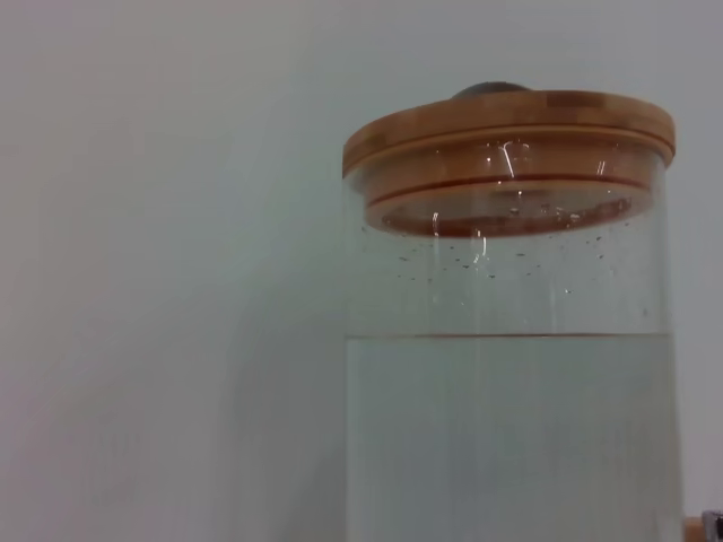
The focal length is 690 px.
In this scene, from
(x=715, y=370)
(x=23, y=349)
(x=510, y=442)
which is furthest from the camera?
(x=715, y=370)

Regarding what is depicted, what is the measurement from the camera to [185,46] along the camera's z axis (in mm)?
450

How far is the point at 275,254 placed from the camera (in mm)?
443

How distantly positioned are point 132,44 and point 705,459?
19.89 inches

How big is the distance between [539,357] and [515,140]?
0.087 metres

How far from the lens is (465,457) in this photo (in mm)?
281

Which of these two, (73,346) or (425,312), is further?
(73,346)

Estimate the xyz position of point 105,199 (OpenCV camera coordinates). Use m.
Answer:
(-0.153, -0.046, 0.427)

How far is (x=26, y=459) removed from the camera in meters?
0.400

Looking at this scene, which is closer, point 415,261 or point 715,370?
point 415,261

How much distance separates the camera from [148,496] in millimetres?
409

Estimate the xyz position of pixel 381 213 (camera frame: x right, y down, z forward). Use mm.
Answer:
(12, -27, 304)

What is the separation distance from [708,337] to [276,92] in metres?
0.374

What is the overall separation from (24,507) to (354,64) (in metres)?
0.343

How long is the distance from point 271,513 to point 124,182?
0.223m

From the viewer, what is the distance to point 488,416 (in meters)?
0.278

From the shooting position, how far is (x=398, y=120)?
278 millimetres

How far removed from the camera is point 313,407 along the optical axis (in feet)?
1.431

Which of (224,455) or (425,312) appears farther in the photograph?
(224,455)

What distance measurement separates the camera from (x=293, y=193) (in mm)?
451

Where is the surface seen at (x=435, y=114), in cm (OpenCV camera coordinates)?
(3.2, -6.2, 26.8)

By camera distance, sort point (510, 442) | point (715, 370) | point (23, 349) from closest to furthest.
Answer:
1. point (510, 442)
2. point (23, 349)
3. point (715, 370)

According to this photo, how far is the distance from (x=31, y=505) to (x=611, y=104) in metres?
0.369
